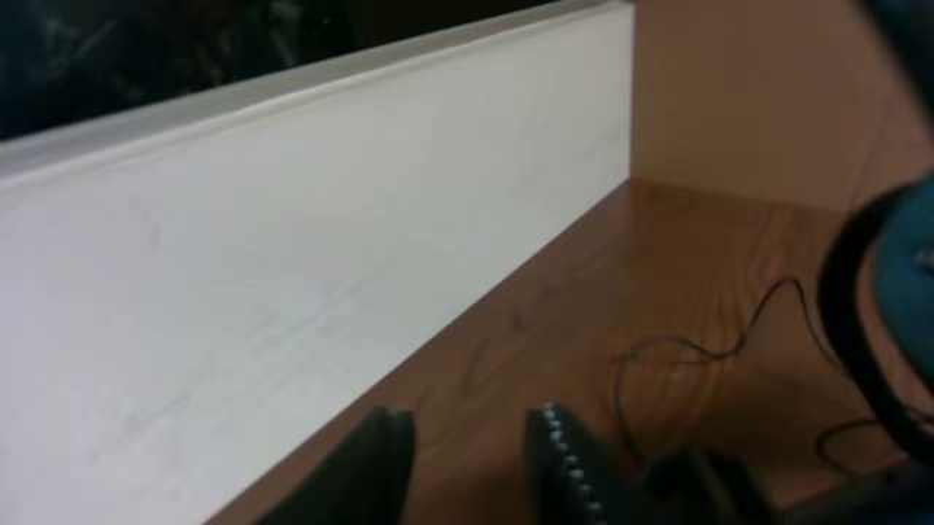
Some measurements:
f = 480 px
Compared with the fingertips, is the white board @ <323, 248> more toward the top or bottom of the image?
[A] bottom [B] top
[B]
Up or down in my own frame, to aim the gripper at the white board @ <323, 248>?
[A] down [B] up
[A]
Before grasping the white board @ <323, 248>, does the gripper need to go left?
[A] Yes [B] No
[A]
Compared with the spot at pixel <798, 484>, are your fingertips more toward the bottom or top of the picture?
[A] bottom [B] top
[B]
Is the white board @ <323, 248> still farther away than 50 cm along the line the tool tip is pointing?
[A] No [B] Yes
[A]
